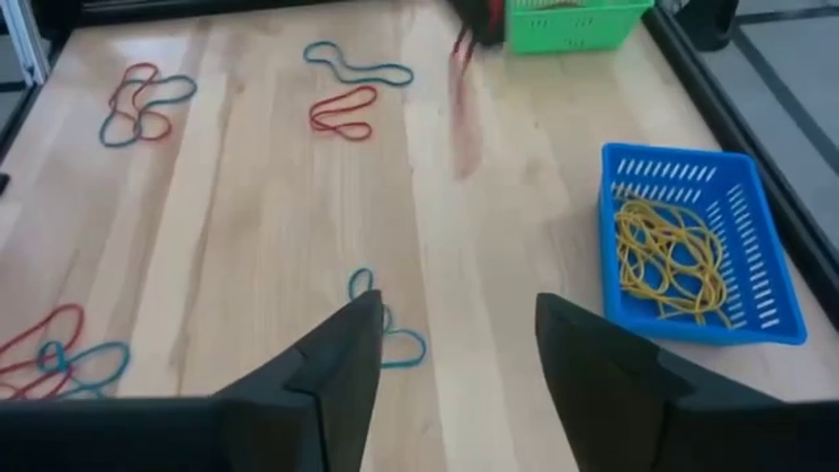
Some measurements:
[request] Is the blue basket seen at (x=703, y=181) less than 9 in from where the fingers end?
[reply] no
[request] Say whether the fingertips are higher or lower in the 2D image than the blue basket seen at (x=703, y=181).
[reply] lower
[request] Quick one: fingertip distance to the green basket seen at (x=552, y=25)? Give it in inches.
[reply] 17.5 in
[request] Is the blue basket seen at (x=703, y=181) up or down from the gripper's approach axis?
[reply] down
